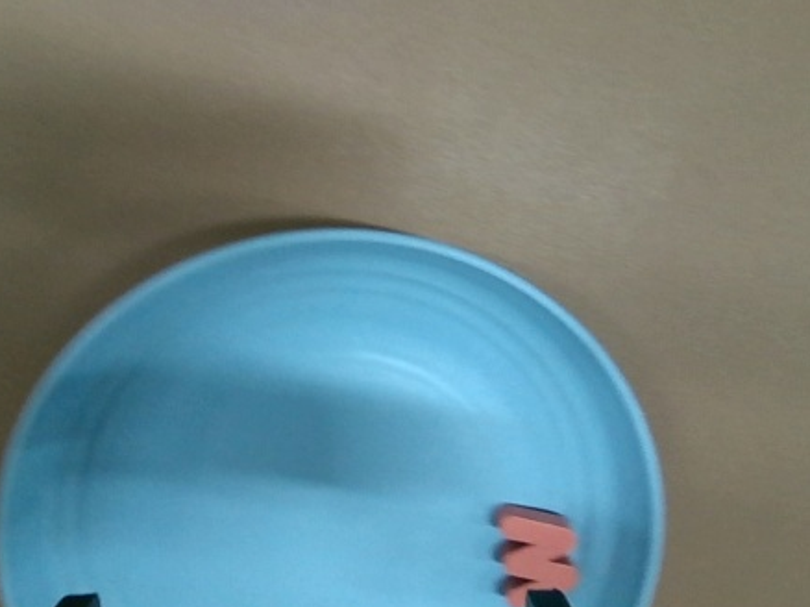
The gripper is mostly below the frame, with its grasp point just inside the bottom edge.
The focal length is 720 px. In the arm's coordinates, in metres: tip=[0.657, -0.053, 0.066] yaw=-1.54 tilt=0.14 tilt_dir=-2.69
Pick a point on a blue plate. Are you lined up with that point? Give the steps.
Blue plate: at (270, 456)
Going straight down, the gripper lands at: (314, 475)
Error right in the image ≈ -0.014 m
Error up in the image ≈ 0.007 m
Image right, in the arm's axes = (cos(yaw), sin(yaw)) = (cos(-1.54), sin(-1.54)) = (0.031, -1.000)
Image up, in the arm's axes = (-sin(yaw), cos(yaw)) = (1.000, 0.031)
Move = error right × image right + error up × image up = -0.014 × (0.031, -1.000) + 0.007 × (1.000, 0.031) = (0.007, 0.014) m
Target = tip + move = (0.657, -0.053) + (0.007, 0.014) = (0.664, -0.039) m
Distance to move = √(0.007² + 0.014²) = 0.016 m
Lined up (within 0.02 m)? 0.016 < 0.02, so yes
